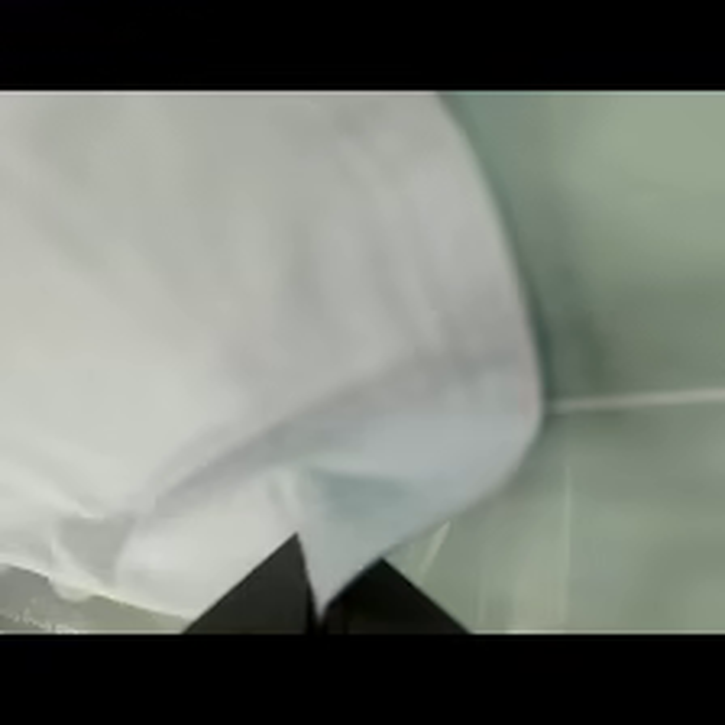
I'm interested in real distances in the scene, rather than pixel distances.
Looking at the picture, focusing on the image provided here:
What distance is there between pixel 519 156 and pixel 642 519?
0.276 ft

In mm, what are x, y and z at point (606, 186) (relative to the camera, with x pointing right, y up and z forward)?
(49, 36, 125)

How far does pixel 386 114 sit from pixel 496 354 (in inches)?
2.15

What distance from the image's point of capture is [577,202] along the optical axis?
0.424 feet

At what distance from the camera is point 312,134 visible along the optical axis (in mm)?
153

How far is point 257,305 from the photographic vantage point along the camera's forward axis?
0.627ft

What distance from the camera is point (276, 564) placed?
0.546ft

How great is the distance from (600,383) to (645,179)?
43 mm

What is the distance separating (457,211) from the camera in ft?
0.478

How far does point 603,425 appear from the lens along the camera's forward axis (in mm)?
155

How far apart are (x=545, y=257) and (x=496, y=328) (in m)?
0.021

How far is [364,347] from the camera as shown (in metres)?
0.180

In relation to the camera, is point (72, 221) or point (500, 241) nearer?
point (500, 241)

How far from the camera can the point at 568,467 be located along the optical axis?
16.6 centimetres

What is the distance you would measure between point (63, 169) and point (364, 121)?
0.310ft

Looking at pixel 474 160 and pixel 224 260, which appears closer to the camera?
pixel 474 160

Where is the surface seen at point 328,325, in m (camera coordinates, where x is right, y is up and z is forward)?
(0.003, 0.019, 0.182)

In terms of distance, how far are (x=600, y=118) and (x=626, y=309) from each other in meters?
0.035

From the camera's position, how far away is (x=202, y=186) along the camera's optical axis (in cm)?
17.7

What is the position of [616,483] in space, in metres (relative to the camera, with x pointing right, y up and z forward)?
(0.066, -0.018, 0.161)

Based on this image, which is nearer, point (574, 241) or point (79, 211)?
point (574, 241)
